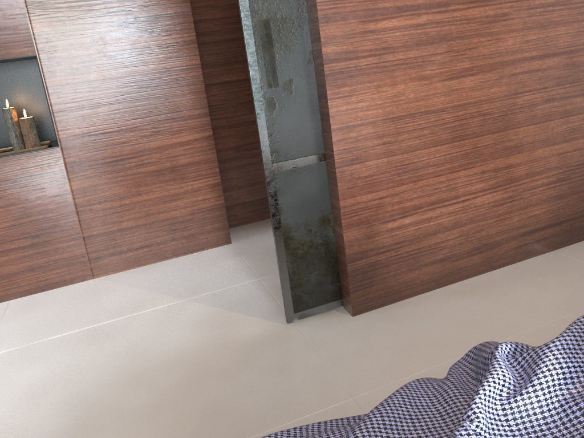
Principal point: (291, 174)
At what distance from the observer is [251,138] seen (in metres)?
3.46

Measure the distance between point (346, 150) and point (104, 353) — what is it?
4.42 feet

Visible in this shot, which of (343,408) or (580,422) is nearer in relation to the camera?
(580,422)

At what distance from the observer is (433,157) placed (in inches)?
85.7

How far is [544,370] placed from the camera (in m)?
0.85

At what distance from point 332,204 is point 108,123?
1465 mm

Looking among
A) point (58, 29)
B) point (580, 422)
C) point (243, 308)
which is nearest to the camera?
point (580, 422)

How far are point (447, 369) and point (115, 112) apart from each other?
7.05 ft

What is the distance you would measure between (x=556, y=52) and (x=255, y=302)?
183cm

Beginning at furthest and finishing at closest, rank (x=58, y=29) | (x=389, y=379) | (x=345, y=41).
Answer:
(x=58, y=29), (x=345, y=41), (x=389, y=379)

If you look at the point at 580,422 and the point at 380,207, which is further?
the point at 380,207

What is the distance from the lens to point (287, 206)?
208 centimetres

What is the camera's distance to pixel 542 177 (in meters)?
2.42

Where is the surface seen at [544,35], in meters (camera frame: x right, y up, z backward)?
(1.14, 0.62, -2.27)

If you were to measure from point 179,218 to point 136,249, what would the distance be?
316 millimetres

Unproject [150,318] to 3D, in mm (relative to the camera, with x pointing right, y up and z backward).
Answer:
(-675, -691, -2408)

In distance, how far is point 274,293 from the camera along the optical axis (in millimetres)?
2482

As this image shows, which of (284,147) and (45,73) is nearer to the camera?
(284,147)

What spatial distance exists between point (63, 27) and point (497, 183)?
2339mm

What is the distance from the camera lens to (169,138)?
2.98m

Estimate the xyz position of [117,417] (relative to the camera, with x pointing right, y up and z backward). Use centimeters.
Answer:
(-60, -84, -174)

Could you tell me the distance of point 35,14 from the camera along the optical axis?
262 cm

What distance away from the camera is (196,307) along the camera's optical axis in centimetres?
246
